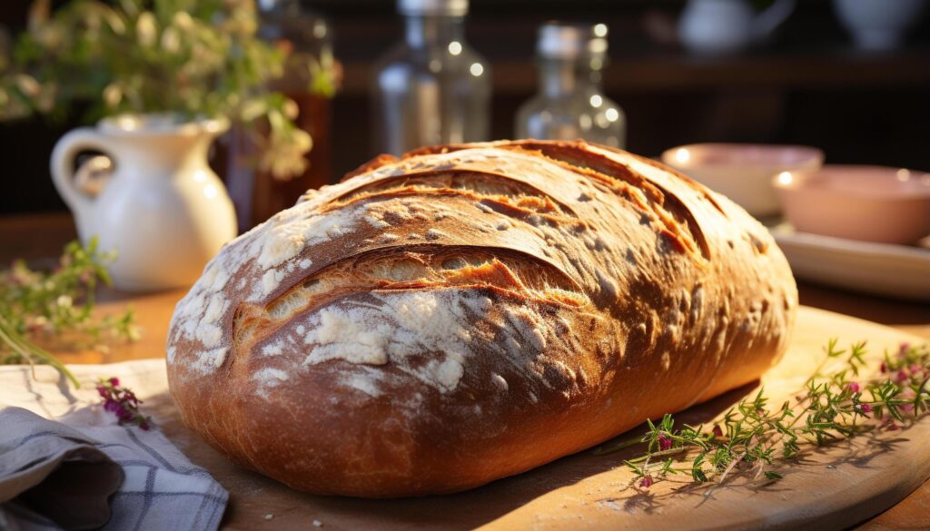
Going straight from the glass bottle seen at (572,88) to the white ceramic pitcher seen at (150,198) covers 348 mm.
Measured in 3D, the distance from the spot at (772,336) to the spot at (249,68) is 418 mm.
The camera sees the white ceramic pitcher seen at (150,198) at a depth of 985 mm.
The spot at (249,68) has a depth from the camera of 1063 mm.
